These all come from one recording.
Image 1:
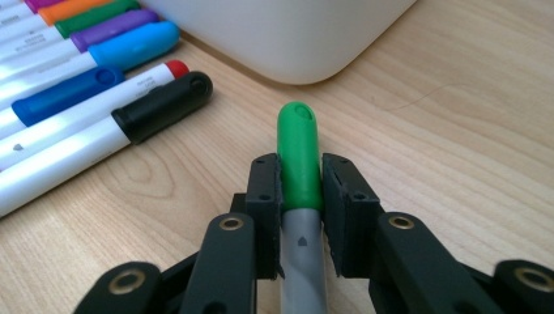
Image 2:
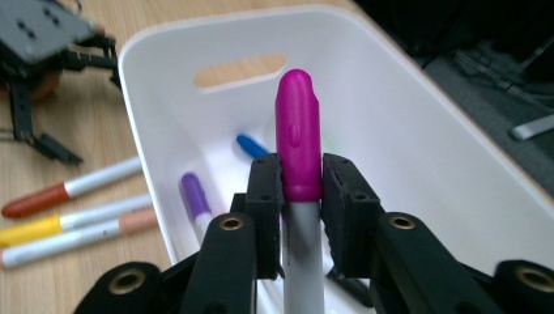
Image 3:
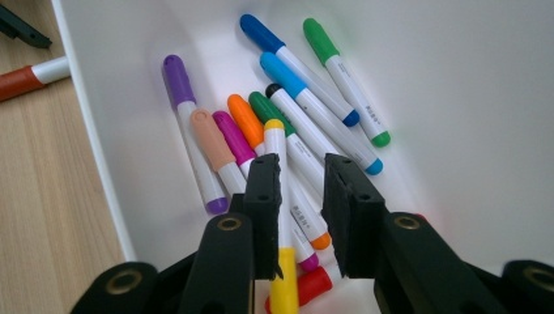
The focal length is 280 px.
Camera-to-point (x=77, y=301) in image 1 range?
Around 10.0 cm.

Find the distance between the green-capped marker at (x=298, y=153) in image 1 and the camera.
Around 9.8 cm.

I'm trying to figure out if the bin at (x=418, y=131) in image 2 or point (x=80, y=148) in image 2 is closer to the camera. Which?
The bin at (x=418, y=131) in image 2.

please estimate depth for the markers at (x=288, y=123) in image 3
Around 22.6 cm.

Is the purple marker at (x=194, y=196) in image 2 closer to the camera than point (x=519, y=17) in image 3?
No.

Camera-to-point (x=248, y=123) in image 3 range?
Around 21.6 cm.

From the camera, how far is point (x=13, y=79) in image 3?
Around 21.1 cm.

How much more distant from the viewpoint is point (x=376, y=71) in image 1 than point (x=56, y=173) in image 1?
Around 4.3 cm.

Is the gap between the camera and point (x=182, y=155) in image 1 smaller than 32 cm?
Yes.

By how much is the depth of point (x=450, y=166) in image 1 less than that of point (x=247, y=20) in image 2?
7.3 cm.

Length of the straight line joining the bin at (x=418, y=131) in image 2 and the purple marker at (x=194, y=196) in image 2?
Around 19.2 cm.

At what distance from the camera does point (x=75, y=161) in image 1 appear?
Around 11.8 cm.

